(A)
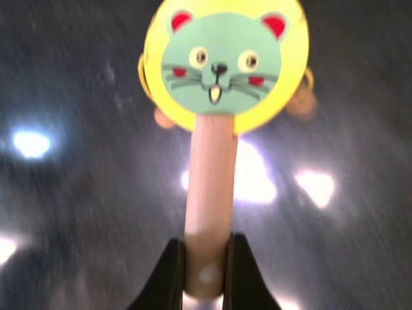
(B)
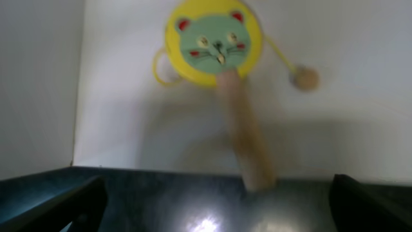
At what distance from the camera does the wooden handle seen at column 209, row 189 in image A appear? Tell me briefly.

Roughly 0.089 m.

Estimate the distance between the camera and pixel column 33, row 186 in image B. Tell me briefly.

Looks like 0.141 m.

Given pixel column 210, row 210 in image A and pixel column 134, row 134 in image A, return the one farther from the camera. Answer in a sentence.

Pixel column 134, row 134 in image A sits farther back.

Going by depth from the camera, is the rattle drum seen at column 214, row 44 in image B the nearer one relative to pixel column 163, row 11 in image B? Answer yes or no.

yes

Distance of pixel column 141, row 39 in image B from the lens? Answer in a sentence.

The camera is 0.133 m from pixel column 141, row 39 in image B.

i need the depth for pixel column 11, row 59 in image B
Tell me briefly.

0.101 m.

